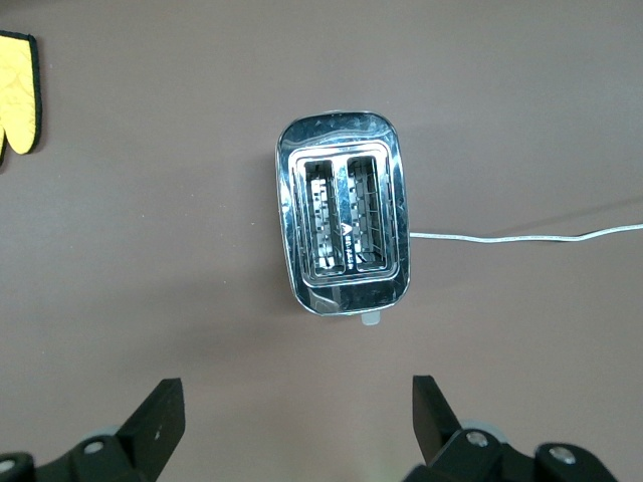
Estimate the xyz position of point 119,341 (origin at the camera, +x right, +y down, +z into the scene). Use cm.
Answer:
(-34.6, 16.8, 65.2)

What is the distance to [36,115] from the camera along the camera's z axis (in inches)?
23.65

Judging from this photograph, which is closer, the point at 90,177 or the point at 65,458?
the point at 65,458

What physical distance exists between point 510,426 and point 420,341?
0.764ft

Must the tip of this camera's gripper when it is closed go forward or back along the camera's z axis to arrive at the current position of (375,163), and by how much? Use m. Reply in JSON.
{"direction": "forward", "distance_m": 0.309}

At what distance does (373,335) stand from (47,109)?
2.121 feet

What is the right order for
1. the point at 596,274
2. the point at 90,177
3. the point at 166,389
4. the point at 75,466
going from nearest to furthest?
the point at 75,466, the point at 166,389, the point at 90,177, the point at 596,274

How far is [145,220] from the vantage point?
63.7cm

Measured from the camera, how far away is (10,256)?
2.072 feet

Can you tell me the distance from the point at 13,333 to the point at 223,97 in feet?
1.721

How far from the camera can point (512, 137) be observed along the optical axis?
2.126 feet

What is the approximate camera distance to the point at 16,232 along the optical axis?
0.629 meters

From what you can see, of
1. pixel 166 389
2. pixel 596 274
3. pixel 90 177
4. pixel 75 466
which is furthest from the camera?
pixel 596 274

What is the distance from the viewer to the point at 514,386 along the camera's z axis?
687mm

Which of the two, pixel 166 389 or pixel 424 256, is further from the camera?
pixel 424 256

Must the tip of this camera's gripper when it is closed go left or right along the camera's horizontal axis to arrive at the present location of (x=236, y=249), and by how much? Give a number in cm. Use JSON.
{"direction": "left", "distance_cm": 13.4}

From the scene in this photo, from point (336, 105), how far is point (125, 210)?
0.385m

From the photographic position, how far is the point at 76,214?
63.1 cm

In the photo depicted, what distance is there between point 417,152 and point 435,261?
0.187 metres

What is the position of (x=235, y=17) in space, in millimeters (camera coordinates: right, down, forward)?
(-141, -359, 615)

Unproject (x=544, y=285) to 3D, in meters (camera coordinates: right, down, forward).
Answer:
(0.383, 0.075, 0.673)

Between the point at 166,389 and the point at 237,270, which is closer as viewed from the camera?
the point at 166,389

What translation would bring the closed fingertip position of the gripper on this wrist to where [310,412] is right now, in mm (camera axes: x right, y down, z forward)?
(-12, 237, 513)

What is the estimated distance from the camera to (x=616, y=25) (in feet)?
2.092

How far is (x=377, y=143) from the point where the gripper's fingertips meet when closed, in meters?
0.360

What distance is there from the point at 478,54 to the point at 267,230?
452mm

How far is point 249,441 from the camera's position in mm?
676
